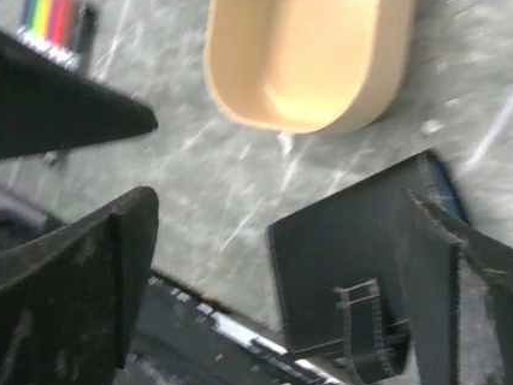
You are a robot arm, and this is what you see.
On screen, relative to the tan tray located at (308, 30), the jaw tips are lower.
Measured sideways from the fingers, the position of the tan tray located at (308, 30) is 1.3 centimeters right.
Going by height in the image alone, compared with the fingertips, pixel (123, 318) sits lower.
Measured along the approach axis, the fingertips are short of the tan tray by 15.4 centimeters.
